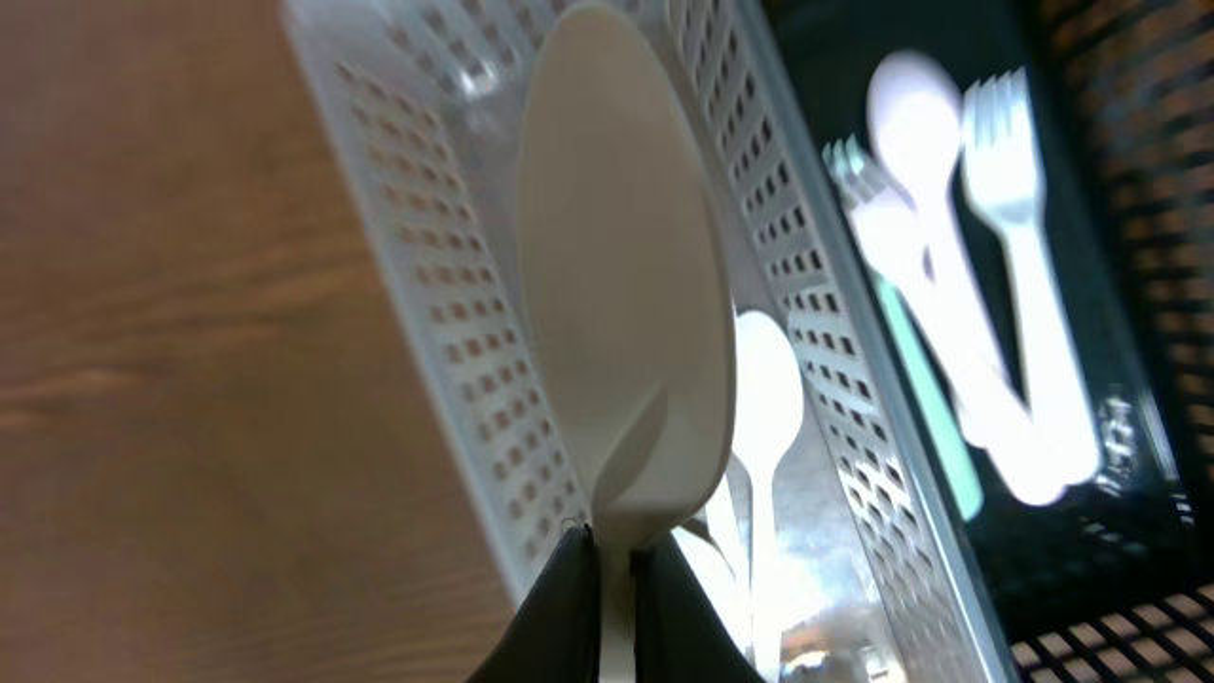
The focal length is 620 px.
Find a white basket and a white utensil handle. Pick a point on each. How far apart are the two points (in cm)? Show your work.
White basket: pixel (414, 63), depth ~ 23.5 cm
White utensil handle: pixel (1055, 389), depth ~ 24.0 cm
Offset across the image ~ 28.0 cm
Depth offset = 24.0 - 23.5 = 0.5 cm
Distance = sqrt(offset across the image**2 + depth offset**2) = sqrt(28.0**2 + 0.5**2) = 28.0 cm
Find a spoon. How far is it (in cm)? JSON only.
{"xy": [769, 408], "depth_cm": 25.5}
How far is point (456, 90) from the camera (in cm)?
25.7
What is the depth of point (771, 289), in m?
0.25
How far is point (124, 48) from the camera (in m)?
0.27
